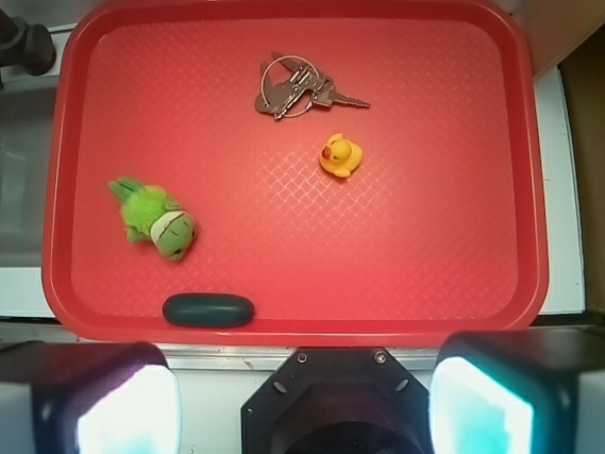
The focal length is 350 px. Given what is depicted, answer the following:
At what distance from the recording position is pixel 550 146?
30.8 cm

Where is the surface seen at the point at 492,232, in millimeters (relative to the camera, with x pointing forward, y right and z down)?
(294, 160, 4)

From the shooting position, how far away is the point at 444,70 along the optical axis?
12.28 inches

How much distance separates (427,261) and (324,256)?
85 millimetres

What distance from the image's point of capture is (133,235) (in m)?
0.263

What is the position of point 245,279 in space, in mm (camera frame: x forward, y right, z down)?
(288, -47, 43)

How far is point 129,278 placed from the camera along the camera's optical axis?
288 millimetres

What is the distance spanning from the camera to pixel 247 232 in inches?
11.53

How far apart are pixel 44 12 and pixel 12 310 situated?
0.286 metres

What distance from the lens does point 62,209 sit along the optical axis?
0.286 m

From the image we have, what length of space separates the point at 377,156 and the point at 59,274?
0.289m

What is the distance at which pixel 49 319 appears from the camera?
29.1 cm

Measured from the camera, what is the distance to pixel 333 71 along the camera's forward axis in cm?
31.1

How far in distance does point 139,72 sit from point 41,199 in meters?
0.147

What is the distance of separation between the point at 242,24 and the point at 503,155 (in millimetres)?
259

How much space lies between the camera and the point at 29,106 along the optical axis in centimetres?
31.4

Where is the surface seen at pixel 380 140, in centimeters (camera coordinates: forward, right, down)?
(30.3, 6.6, -7.4)

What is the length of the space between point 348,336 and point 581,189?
243 mm
